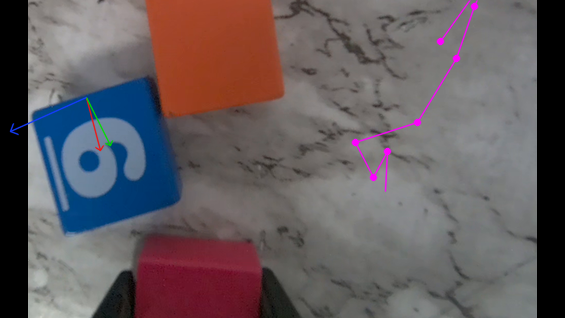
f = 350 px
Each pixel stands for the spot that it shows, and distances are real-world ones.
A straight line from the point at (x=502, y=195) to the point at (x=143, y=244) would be 3.9in long.
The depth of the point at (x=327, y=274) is 4.3in.
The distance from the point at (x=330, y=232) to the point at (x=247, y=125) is 1.4in.
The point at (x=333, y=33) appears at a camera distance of 3.8in.
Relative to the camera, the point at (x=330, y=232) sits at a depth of 4.2in.
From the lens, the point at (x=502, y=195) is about 4.6in away.
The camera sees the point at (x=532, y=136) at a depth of 4.5in.
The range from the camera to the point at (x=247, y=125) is 3.8in.
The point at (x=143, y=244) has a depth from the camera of 3.8in.
